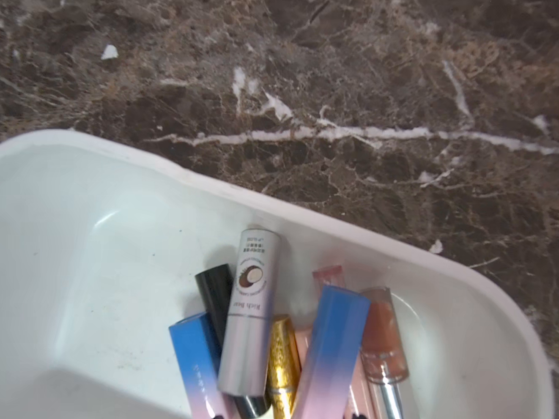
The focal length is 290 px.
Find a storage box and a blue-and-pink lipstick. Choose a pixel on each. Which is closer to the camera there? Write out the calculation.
Storage box: at (60, 138), depth ≈ 11.1 cm
Blue-and-pink lipstick: at (328, 361), depth ≈ 13.4 cm
Comparison: 11.1 < 13.4
Closer to the camera: storage box
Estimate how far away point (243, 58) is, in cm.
17.5
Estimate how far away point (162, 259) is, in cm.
17.3
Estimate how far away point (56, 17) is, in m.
0.18
